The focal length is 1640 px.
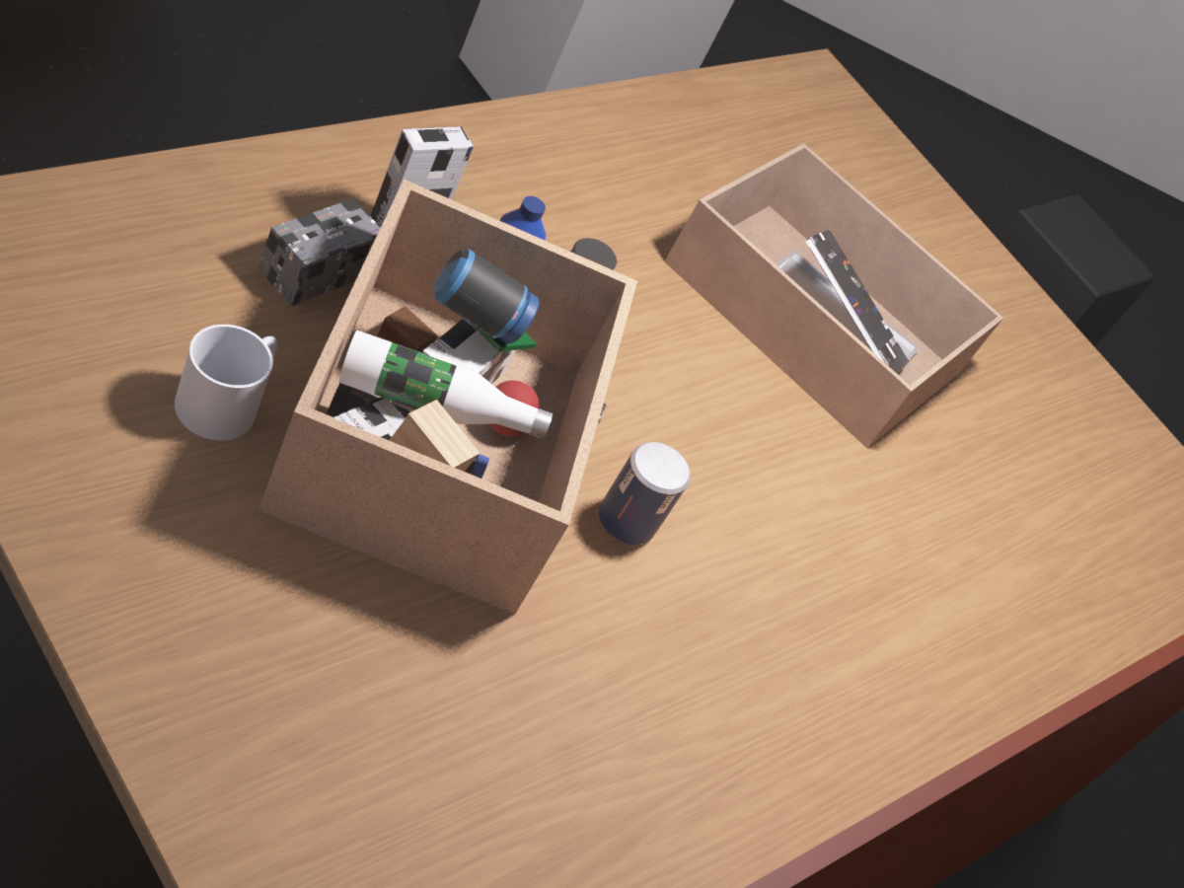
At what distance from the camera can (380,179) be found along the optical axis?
7.108 ft

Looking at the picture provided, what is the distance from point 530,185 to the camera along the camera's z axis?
2271 millimetres

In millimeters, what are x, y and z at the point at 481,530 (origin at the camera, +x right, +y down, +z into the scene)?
(-116, 90, 1715)

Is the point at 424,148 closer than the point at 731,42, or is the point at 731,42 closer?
the point at 424,148

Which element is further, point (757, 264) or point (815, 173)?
point (815, 173)

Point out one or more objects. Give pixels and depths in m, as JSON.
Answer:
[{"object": "bottle", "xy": [433, 384], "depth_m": 1.770}, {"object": "mug", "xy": [228, 365], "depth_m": 1.836}]

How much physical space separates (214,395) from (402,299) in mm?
358

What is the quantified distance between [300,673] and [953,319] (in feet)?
3.662

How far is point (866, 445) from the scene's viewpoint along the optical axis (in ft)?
7.160

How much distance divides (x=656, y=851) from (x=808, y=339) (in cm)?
77.1

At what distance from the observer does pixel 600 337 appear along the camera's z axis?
6.491 feet

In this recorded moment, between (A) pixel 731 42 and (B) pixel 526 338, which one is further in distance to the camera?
(A) pixel 731 42

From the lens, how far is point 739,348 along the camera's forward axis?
7.272ft

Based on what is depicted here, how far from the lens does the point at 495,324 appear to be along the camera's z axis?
6.114 ft

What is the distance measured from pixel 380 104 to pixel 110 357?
5.254ft

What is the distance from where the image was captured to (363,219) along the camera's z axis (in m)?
1.998

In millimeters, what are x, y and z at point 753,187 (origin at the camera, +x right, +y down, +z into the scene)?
(227, -360, 2310)

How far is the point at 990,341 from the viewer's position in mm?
2432
